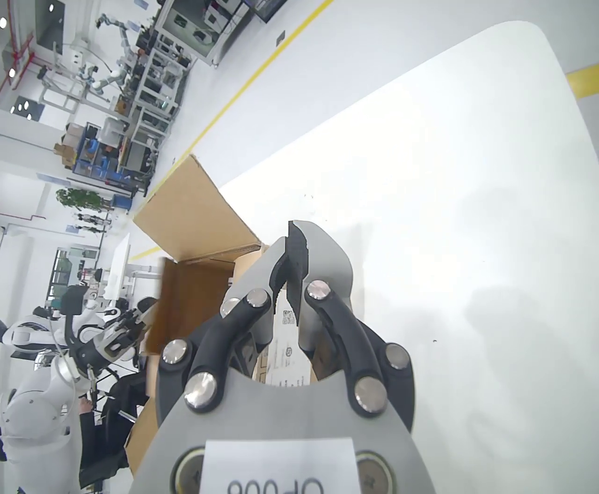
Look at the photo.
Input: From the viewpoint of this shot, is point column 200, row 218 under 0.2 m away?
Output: Nope
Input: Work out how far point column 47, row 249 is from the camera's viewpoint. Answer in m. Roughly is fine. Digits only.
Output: 4.8
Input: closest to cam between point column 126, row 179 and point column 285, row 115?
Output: point column 285, row 115
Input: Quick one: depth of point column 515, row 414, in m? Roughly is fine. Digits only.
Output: 0.2
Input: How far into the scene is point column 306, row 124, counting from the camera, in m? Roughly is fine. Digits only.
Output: 1.5
